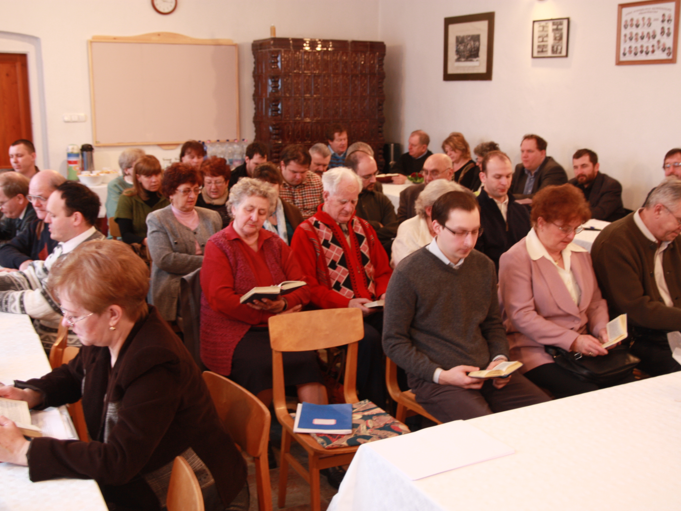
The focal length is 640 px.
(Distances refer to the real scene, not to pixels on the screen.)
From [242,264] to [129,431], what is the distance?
1.59 metres

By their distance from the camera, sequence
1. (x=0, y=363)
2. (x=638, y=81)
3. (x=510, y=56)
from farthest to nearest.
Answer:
(x=510, y=56), (x=638, y=81), (x=0, y=363)

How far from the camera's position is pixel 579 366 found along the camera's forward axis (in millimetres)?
2734

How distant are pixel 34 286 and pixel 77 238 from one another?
0.42m

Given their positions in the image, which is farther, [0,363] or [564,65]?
[564,65]

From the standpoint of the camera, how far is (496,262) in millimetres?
3963

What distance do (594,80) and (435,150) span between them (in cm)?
280

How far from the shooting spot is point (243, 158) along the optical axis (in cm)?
923

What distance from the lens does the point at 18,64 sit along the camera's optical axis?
8.06 m

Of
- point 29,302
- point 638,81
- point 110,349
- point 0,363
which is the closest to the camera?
point 110,349

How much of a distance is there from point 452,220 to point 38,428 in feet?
5.37

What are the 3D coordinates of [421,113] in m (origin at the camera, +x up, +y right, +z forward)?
(2.06, 1.18, 9.31)

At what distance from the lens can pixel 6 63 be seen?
8.02m

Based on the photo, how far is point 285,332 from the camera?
2684 millimetres

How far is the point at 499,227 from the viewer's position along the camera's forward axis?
12.7ft

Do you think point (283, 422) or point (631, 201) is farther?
point (631, 201)

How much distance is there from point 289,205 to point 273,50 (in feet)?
15.7

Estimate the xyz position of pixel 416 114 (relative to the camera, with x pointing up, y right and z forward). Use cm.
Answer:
(207, 112, 943)

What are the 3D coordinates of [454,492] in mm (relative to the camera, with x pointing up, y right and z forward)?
(-588, 283, 1589)

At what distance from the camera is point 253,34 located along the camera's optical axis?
9050mm

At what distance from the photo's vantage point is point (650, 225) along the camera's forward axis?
3.09 metres

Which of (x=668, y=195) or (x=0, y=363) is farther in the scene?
(x=668, y=195)

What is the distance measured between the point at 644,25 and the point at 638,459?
556cm
